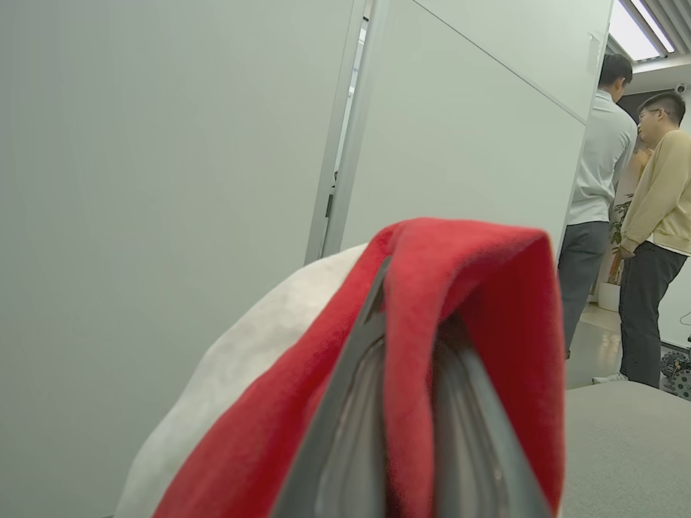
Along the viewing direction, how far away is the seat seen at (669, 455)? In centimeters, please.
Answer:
I'd estimate 60 centimeters.
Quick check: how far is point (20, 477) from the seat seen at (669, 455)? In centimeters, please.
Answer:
Just about 114 centimeters.
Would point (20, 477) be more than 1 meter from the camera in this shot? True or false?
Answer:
false
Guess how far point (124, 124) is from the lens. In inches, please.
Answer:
24 inches.
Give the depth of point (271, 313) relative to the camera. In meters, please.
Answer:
It's roughly 0.11 meters from the lens.
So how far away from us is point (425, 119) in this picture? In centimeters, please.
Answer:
Roughly 91 centimeters.
